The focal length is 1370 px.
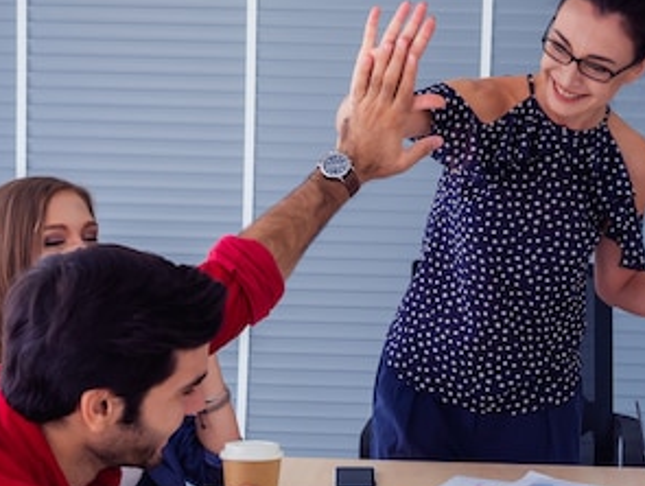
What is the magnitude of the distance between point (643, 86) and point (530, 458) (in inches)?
66.0

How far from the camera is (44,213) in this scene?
2.22 metres

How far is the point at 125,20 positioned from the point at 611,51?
206 centimetres

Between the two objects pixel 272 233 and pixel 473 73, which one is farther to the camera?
pixel 473 73

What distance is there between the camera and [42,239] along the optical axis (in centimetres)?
221

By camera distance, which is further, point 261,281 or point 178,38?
point 178,38

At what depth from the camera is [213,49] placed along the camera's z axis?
12.9 feet

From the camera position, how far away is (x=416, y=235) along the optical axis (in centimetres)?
390

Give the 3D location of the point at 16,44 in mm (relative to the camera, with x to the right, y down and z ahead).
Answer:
(-869, -563, 3969)

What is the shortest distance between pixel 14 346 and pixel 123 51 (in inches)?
107

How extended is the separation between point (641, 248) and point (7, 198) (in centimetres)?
111

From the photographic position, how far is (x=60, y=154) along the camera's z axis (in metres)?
3.99

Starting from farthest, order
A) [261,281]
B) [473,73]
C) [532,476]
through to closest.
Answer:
[473,73], [532,476], [261,281]

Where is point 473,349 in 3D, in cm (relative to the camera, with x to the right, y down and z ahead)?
(26, 18, 234)

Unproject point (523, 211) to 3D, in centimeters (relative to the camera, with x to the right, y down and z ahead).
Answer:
(34, -5, 229)

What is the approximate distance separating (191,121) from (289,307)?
60 cm

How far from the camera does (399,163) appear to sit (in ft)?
6.90

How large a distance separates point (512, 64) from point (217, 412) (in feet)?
5.63

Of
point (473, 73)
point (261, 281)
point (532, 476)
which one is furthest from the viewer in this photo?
point (473, 73)

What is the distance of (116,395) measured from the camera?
1299 mm

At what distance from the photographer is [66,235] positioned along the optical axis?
88.6 inches

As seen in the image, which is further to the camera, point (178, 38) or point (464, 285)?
point (178, 38)

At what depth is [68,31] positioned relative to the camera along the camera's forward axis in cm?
394
